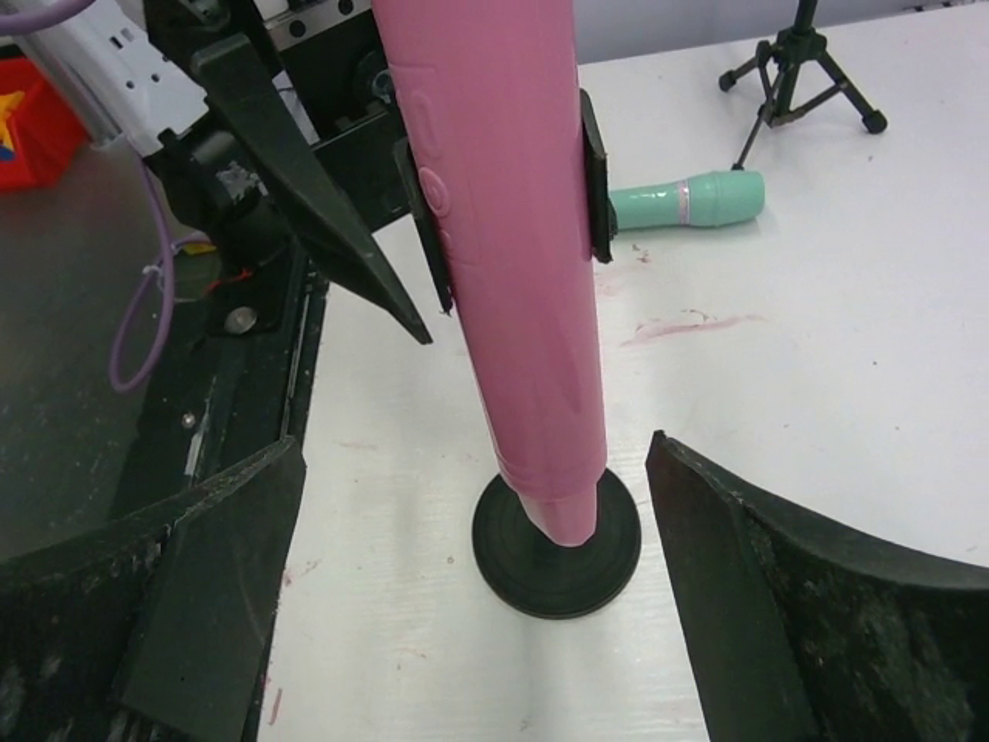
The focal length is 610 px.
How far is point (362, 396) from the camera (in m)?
0.484
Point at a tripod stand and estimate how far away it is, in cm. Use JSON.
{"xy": [798, 45], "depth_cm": 50.4}
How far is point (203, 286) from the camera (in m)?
0.578
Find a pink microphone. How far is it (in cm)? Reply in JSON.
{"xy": [482, 70], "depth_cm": 10.1}
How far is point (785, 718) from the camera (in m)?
0.079
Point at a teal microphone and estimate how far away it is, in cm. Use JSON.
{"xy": [716, 200], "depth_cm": 49.9}
